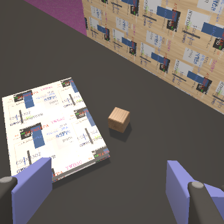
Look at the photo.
- I want to know how far the block near (118, 119) is from the camera. Use meters. Leave out the unit.
= 0.329
- Tell me whether point (145, 53) is closer to the camera than point (160, 10).
= No.
- Need depth of the book near (52, 130) from the camera. Use meters. Leave out the unit.
= 0.339
- Let me know the depth of point (95, 222). Use meters. Leave out the unit.
= 0.254
- the depth at point (136, 69), in meters? Leave out the unit.
= 0.468
- What's the camera's distance to point (86, 201), in meters? Leave out the unit.
= 0.273
- Estimate the distance from the camera to point (77, 170). Use meters. Leave out the unit.
= 0.302
